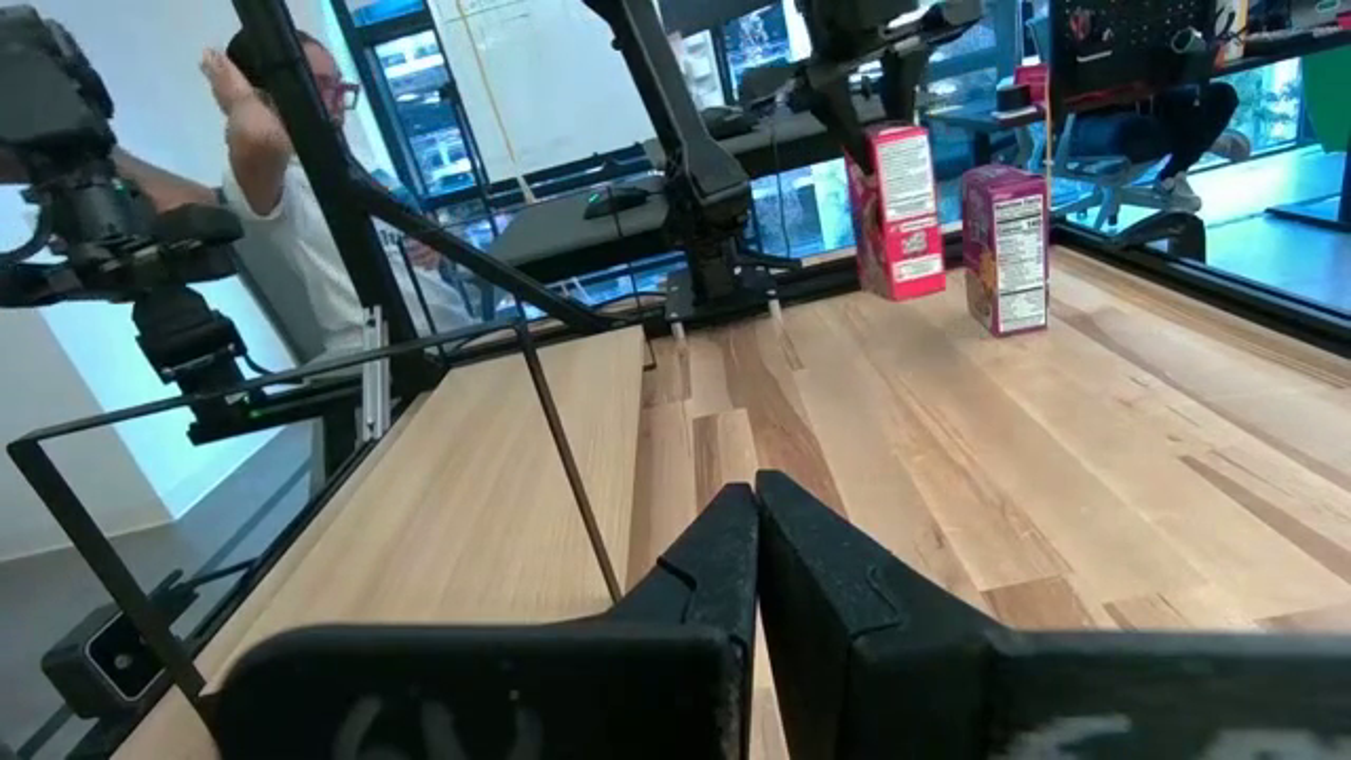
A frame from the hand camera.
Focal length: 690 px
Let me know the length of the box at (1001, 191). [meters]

0.131 meters

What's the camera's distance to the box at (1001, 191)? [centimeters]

51.3 centimeters

